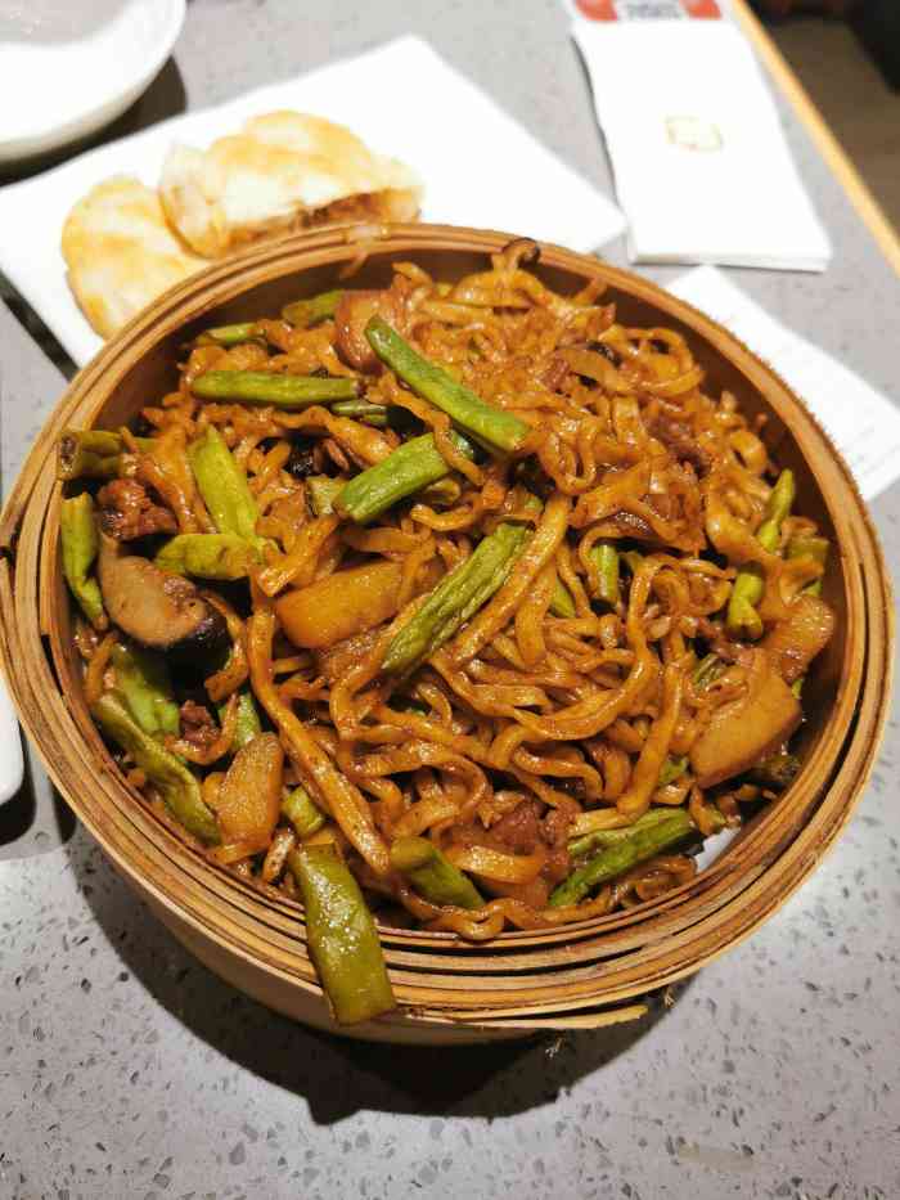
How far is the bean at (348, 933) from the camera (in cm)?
20.2
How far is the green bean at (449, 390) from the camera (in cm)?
27.9
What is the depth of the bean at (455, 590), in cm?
24.9
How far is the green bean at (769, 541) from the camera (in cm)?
28.4
